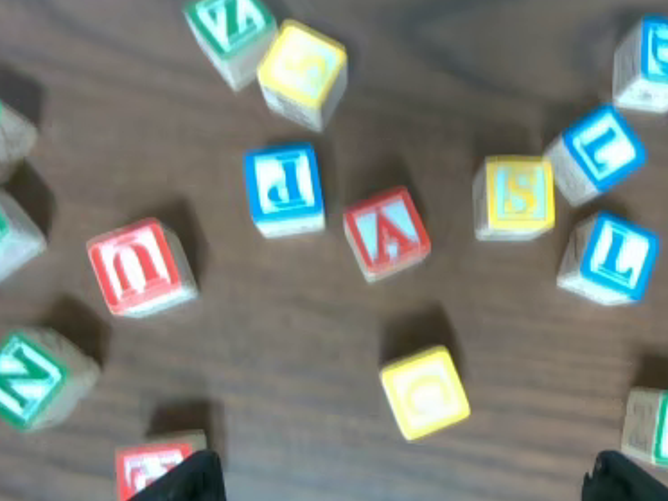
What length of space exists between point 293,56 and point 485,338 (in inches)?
6.05

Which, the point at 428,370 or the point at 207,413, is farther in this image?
the point at 207,413

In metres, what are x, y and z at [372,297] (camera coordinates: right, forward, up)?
(0.019, 0.273, -0.022)

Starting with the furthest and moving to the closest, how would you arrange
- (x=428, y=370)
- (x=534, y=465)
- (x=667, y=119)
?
(x=667, y=119), (x=534, y=465), (x=428, y=370)

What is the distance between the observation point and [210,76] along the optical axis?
0.29 meters

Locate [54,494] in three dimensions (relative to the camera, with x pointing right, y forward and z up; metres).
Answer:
(-0.121, 0.263, -0.107)

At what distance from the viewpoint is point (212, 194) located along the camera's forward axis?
11.14 inches

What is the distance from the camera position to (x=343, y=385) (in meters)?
0.27

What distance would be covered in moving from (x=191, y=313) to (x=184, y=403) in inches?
1.59

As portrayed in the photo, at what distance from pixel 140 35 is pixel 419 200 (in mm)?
156

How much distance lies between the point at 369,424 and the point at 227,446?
64 millimetres

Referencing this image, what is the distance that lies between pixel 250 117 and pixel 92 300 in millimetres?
111

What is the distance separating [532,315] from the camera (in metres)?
0.27

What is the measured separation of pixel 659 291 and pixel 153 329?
9.52 inches

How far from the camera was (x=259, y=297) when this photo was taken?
0.28 metres

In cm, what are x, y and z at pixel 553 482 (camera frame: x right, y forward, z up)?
(10.2, 25.7, -10.8)

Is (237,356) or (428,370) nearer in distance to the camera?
(428,370)

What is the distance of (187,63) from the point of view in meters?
0.29

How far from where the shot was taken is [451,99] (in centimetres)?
28.9

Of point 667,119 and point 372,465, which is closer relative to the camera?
point 372,465

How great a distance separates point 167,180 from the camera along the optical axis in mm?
285

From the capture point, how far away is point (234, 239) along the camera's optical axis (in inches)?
11.00

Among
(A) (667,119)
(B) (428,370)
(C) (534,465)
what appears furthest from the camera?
(A) (667,119)
